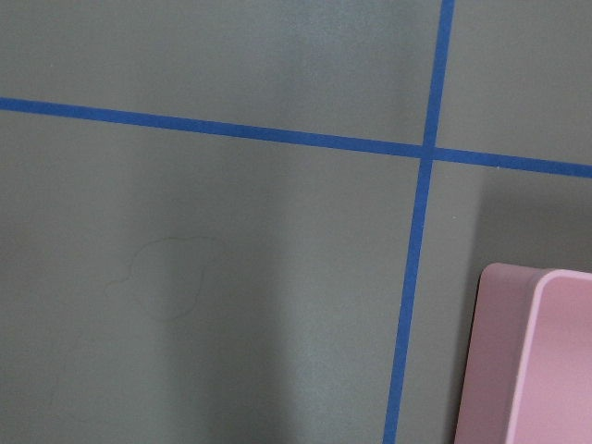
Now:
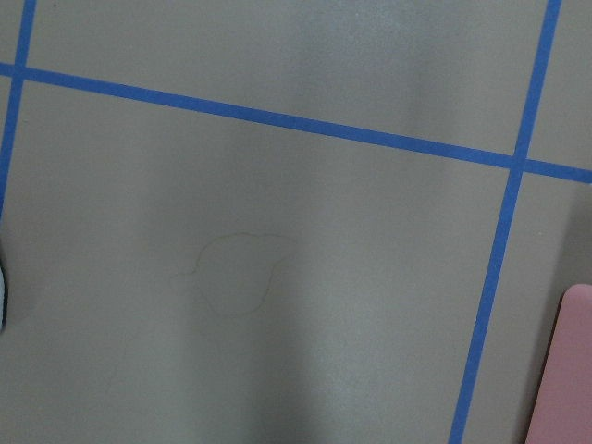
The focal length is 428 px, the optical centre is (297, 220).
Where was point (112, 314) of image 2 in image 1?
[51, 325]
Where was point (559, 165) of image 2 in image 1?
[466, 151]
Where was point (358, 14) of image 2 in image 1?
[265, 22]
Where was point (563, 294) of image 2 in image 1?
[480, 275]
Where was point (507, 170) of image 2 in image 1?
[418, 160]
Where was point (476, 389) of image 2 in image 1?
[407, 374]
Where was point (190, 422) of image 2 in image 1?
[132, 426]
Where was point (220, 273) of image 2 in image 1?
[152, 278]
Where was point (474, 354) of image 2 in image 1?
[402, 340]
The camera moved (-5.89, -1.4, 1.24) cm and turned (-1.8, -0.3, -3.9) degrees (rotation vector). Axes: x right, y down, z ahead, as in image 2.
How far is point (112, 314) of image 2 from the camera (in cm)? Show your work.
Same point in image 1: (51, 325)
Lens distortion: small
Corrected for the turn = (51, 325) rotated by (1.8, 0.3, 3.9) degrees = (50, 294)
Parallax in x = 50 - 112 = -62 px
Pixels from centre = 50 - 297 = -247 px
Depth = (focal length · move right - pixels from centre · move ahead) / parallax = (428 · (-5.89) - (-247) · 1.24) / (-62) = (-2520.92 - (-306.28)) / (-62) = -2214.64 / (-62) = 35.7 cm
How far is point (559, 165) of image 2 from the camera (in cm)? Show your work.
Same point in image 1: (466, 151)
Lens distortion: small
Corrected for the turn = (466, 151) rotated by (1.8, 0.3, 3.9) degrees = (474, 149)
Parallax in x = 474 - 559 = -85 px
Pixels from centre = 474 - 297 = 177 px
Depth = (focal length · move right - pixels from centre · move ahead) / parallax = (428 · (-5.89) - 177 · 1.24) / (-85) = (-2520.92 - 219.48) / (-85) = -2740.4 / (-85) = 32.2 cm
